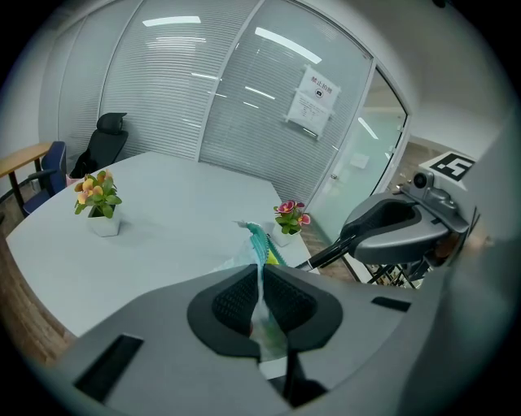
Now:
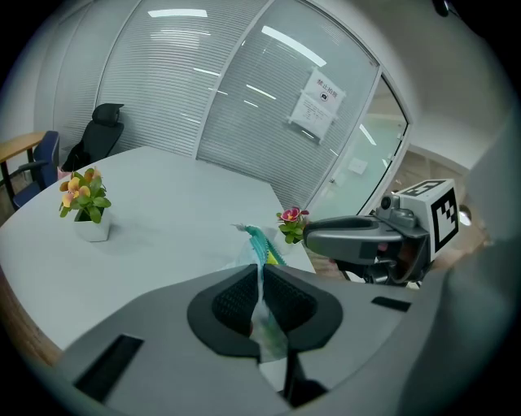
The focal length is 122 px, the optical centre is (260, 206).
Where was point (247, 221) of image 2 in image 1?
[248, 218]
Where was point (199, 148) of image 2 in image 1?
[201, 151]
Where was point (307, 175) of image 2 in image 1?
[307, 171]
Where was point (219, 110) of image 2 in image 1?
[218, 113]
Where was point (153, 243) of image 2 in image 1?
[160, 237]
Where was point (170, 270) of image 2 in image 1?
[175, 260]
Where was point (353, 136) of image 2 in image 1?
[352, 131]
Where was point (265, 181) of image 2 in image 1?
[266, 180]
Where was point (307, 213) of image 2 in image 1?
[302, 205]
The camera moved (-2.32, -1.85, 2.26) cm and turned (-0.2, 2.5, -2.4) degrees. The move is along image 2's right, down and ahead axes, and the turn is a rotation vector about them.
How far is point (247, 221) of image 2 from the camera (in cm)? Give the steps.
Same point in image 1: (248, 218)
Lens distortion: small
Without the rotation = (248, 218) rotated by (0.2, -2.5, 2.4) degrees = (242, 217)
Shift in x = 242 - 247 = -5 px, too small to triangulate
Estimated depth ≈ 45.0 cm
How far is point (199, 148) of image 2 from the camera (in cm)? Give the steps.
Same point in image 1: (201, 151)
Lens distortion: too large to triangulate
Estimated depth ≈ 76.1 cm
